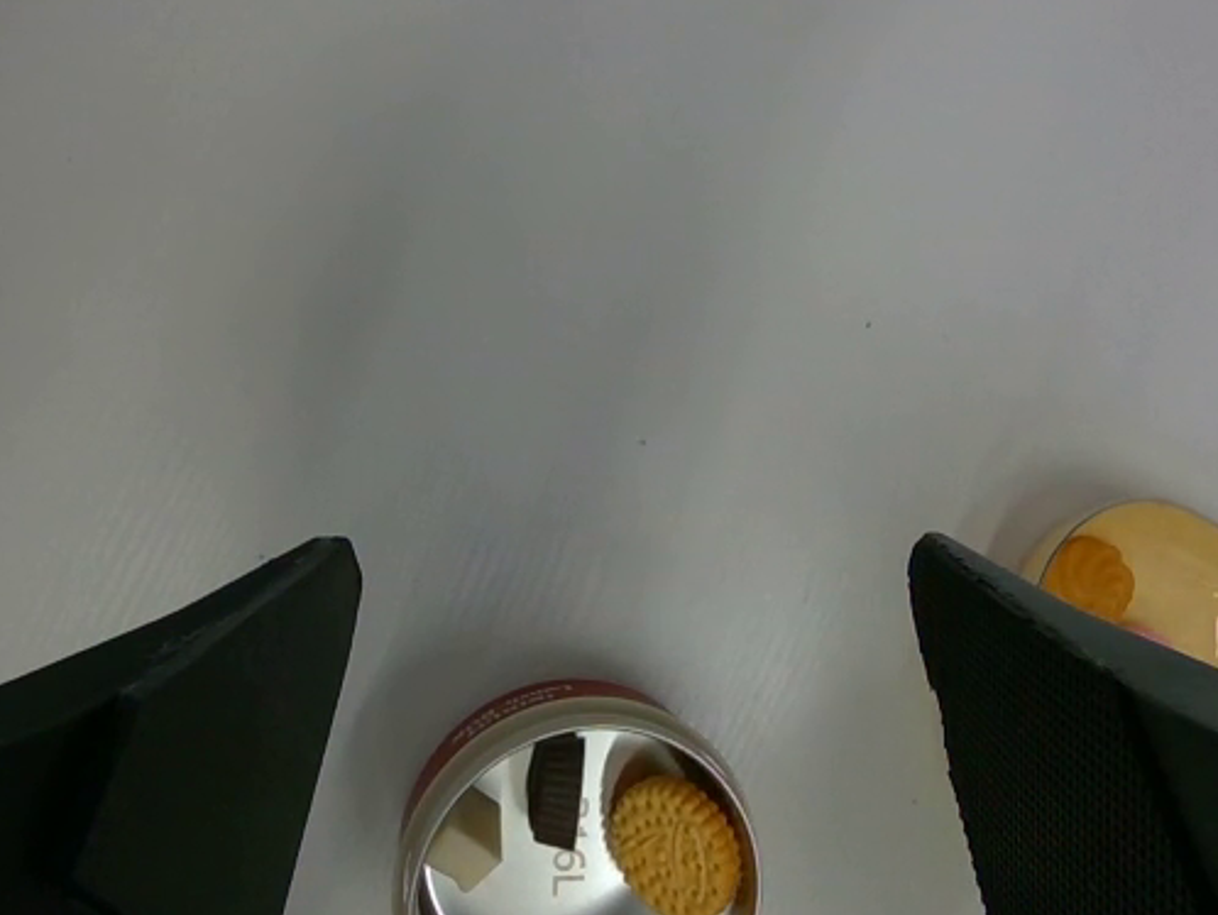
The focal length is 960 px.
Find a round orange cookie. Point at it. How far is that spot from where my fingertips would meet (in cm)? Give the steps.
Where the fingertips would meet: at (625, 560), depth ≈ 14.9 cm
Round orange cookie: at (673, 850), depth ≈ 31.0 cm
Forward = object depth - fingertip depth = 31.0 - 14.9 = 16.1 cm
Right of the fingertips ≈ 1.7 cm
Down from the fingertips ≈ 11.5 cm
Straight-line distance = sqrt(forward^2 + right^2 + down^2) = sqrt(16.1^2 + 1.7^2 + 11.5^2) = 19.9 cm
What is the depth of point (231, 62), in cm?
31.4
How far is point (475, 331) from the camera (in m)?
0.331
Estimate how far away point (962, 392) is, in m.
0.371
